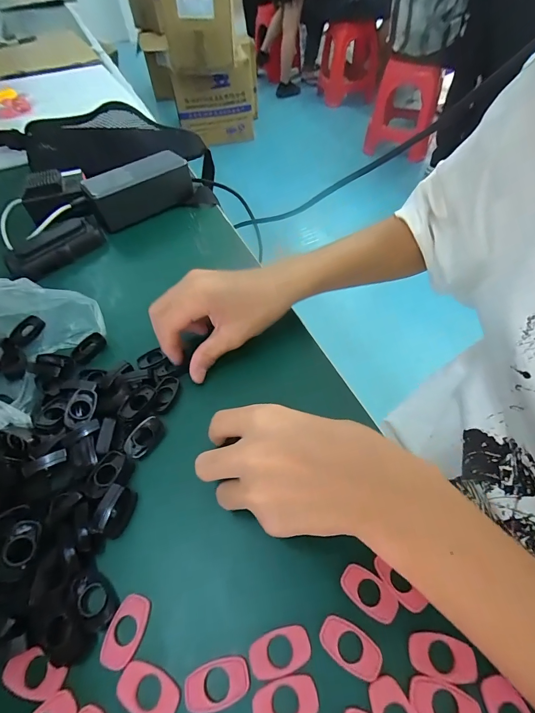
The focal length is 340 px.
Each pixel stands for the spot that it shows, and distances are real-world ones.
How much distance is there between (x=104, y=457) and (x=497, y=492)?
277 mm

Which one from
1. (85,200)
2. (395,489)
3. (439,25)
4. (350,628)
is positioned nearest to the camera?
(395,489)

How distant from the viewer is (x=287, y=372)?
0.962 ft

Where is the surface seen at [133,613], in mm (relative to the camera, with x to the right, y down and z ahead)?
(-76, 146, 190)

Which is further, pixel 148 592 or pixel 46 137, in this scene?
pixel 46 137

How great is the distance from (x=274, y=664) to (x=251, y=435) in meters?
0.119

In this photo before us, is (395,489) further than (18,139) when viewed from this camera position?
No

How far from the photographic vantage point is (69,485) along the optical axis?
0.748 feet

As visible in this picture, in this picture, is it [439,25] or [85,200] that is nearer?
[85,200]

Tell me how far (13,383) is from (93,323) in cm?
8.3

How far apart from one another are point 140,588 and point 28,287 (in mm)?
273

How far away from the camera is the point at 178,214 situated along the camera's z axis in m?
0.449

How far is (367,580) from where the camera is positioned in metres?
0.194

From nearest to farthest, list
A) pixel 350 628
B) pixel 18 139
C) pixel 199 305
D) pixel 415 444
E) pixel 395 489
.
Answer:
pixel 395 489
pixel 350 628
pixel 199 305
pixel 415 444
pixel 18 139

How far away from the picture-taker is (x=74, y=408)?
255 mm

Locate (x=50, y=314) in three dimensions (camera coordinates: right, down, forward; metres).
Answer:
(-0.209, -0.040, 0.326)

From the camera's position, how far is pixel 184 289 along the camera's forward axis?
10.09 inches

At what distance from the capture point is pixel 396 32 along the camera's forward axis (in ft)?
5.723

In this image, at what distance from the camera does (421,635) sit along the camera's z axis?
0.596ft

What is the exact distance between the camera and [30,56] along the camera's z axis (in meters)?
1.137

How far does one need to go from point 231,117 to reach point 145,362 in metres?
2.533

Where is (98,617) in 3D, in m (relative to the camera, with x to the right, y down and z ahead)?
(-0.095, 0.147, 0.189)

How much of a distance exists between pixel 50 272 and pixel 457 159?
1.372 ft
